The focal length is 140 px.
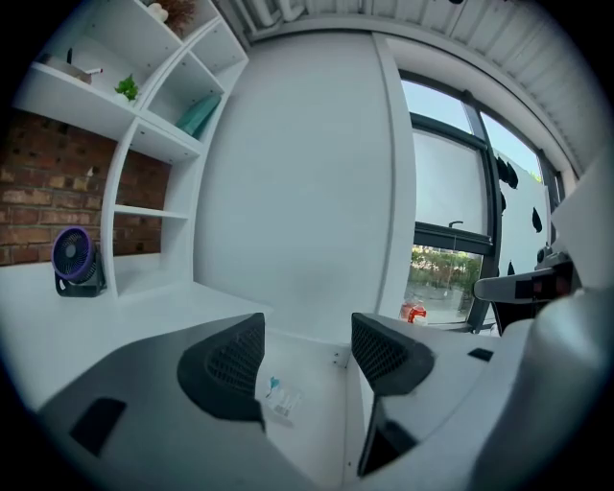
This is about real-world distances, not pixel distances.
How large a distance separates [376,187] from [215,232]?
74.0 centimetres

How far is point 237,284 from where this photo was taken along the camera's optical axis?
60.9cm

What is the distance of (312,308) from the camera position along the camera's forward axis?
56.3 cm

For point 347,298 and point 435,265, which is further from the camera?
point 435,265

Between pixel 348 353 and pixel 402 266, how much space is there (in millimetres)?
364

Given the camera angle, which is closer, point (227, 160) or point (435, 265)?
point (227, 160)

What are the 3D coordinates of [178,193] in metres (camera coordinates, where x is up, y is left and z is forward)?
(0.199, 0.510, 0.438)

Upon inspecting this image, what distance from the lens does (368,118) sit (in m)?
0.51

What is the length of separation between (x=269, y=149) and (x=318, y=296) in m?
0.68

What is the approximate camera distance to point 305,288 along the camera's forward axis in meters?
0.56

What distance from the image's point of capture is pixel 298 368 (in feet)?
1.04

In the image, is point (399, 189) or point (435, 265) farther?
point (435, 265)

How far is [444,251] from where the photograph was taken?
0.74 meters

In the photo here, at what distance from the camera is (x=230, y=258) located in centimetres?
61.1

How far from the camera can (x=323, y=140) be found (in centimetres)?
54.4

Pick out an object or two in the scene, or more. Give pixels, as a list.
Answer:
- purple fan [76, 262]

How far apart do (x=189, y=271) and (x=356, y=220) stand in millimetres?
662

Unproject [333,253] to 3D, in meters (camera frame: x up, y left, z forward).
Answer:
(-0.038, -0.093, 0.549)
